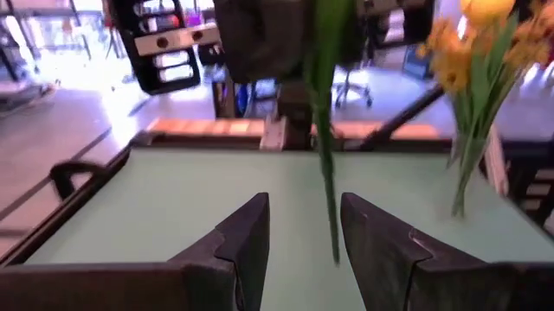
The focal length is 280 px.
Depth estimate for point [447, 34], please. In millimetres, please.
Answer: As far as I can tell, point [447, 34] is 317 mm from the camera.
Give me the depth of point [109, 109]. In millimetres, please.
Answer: Point [109, 109] is at a depth of 3064 mm.
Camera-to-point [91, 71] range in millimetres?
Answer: From the viewpoint of this photo, point [91, 71] is 4112 mm away.
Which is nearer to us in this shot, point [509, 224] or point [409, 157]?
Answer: Between point [509, 224] and point [409, 157], the one more in the foreground is point [509, 224].
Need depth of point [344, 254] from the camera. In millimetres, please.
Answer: Measured from the camera, point [344, 254] is 380 mm away.
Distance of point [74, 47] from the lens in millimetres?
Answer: The picture puts point [74, 47] at a depth of 3964 mm.
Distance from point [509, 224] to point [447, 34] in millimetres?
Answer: The real-world distance between point [447, 34] and point [509, 224] is approximately 315 mm.
